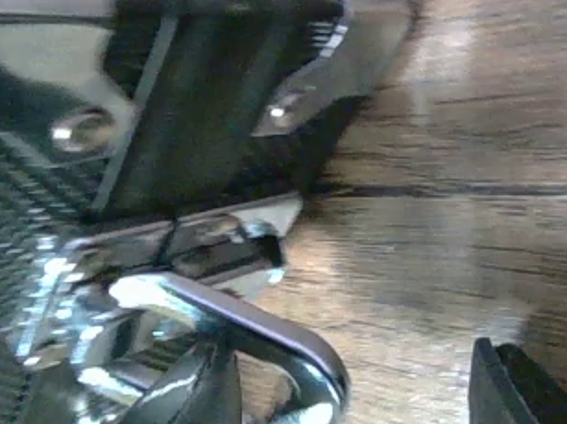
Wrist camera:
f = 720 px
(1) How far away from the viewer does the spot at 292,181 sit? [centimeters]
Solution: 11.5 centimeters
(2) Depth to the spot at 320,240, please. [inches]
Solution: 4.8 inches
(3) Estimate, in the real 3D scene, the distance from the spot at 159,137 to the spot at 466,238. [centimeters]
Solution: 4.4 centimeters
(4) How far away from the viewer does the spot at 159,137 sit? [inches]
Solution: 3.4 inches
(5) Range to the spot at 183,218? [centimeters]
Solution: 9.9 centimeters
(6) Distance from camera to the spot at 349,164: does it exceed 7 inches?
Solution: no
